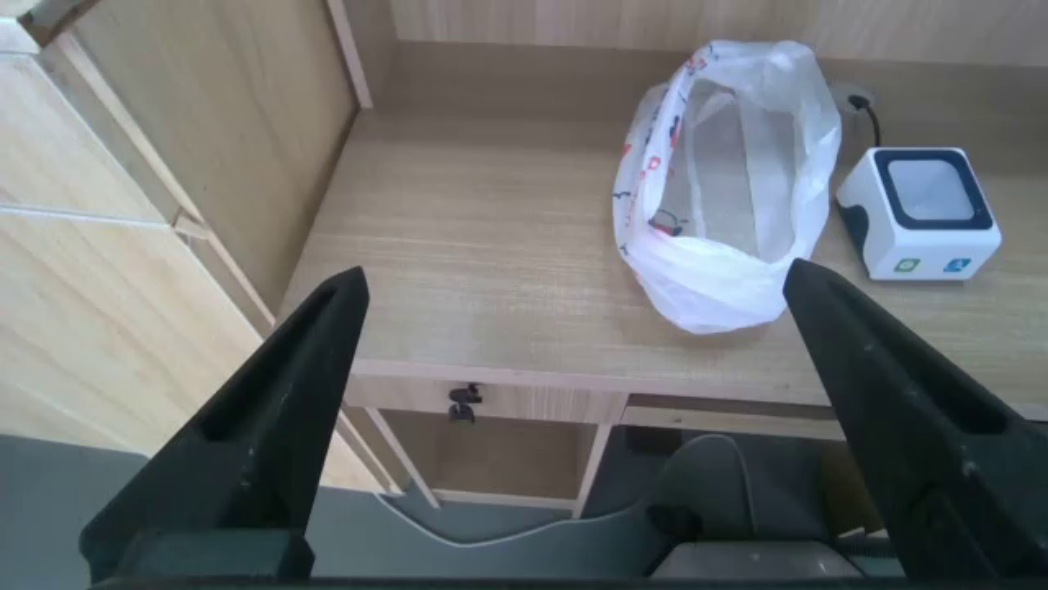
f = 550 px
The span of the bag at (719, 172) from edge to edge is 19.4 centimeters.
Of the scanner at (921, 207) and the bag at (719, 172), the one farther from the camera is the bag.
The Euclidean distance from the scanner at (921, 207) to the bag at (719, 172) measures 18.3 centimeters.
